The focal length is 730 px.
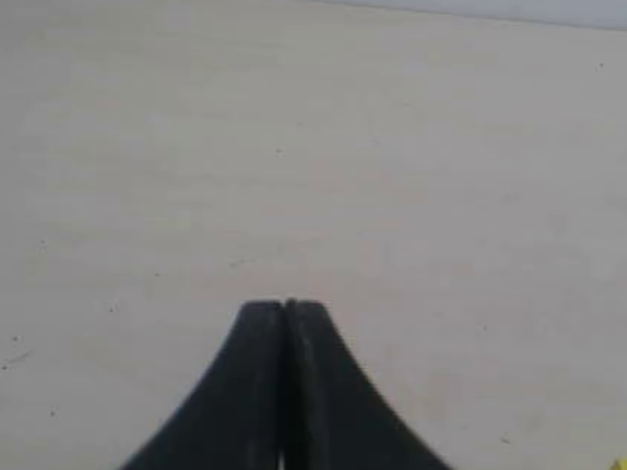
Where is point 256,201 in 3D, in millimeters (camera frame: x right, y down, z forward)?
(-33, -19, 416)

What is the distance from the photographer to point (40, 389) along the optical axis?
1.017 feet

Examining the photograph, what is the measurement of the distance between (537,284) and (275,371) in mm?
317

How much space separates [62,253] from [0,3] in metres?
0.321

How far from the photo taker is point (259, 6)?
619 mm

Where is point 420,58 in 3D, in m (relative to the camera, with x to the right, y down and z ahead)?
(0.085, -0.140, 0.572)

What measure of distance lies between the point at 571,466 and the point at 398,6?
446 mm

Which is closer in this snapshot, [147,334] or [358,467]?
[358,467]

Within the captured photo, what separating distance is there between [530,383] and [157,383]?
164mm

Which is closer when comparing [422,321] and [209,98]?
[422,321]

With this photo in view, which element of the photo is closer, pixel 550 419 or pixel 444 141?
pixel 550 419

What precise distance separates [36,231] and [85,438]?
13.1 centimetres

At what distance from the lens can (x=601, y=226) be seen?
0.428m

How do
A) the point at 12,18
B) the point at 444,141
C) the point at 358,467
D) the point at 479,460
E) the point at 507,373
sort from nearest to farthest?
1. the point at 358,467
2. the point at 479,460
3. the point at 507,373
4. the point at 444,141
5. the point at 12,18

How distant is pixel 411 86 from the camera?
0.535m

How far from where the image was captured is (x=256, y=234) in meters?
0.396

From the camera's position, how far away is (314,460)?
7.6cm

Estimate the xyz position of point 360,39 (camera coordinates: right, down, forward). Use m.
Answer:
(0.039, -0.161, 0.588)

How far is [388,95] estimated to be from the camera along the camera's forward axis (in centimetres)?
52.3

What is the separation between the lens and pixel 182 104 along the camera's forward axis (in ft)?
1.599

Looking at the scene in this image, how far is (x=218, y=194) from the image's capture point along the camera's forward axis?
417 millimetres

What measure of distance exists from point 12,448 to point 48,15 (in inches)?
15.64

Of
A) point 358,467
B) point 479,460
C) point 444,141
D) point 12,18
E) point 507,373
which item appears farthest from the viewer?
point 12,18
